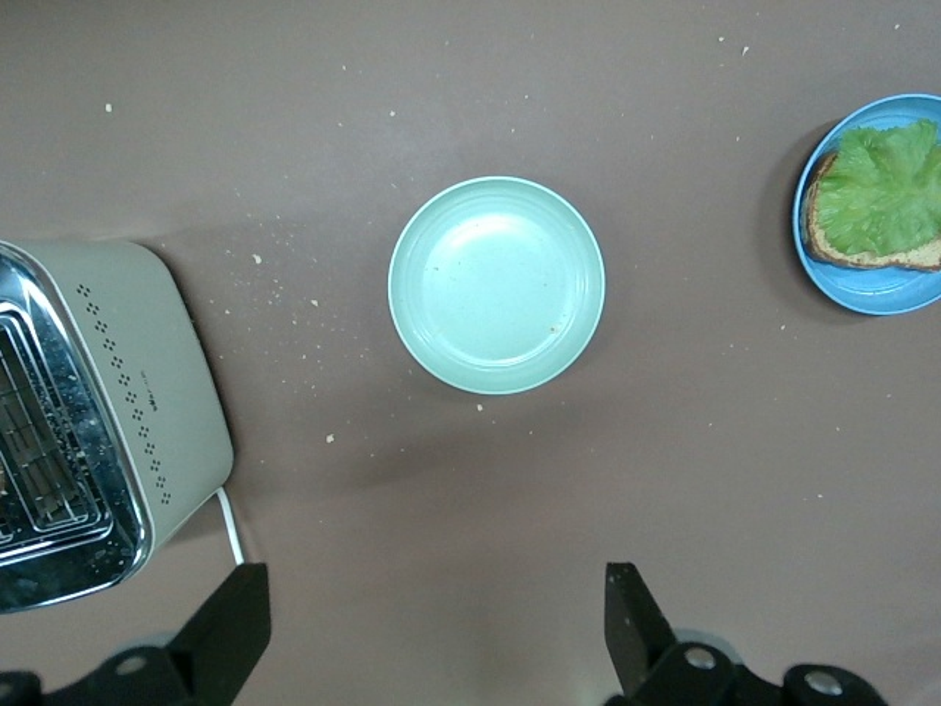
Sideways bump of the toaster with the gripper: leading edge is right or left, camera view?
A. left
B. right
A
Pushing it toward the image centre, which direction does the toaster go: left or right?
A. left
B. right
B
